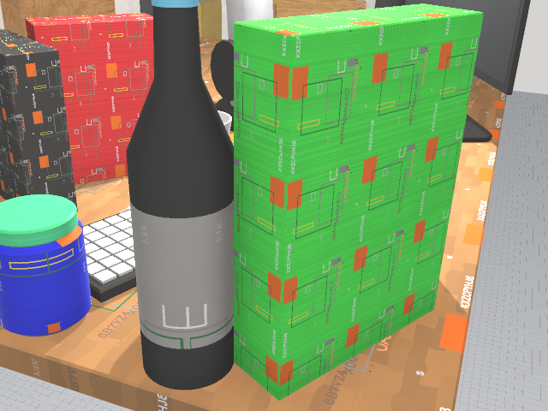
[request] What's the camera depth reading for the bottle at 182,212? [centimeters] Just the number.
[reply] 41.2
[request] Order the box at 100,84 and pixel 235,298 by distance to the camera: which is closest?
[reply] pixel 235,298
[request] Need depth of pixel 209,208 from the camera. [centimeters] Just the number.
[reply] 41.9
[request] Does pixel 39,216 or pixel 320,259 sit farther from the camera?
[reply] pixel 39,216
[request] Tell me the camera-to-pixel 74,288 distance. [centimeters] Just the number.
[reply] 52.9
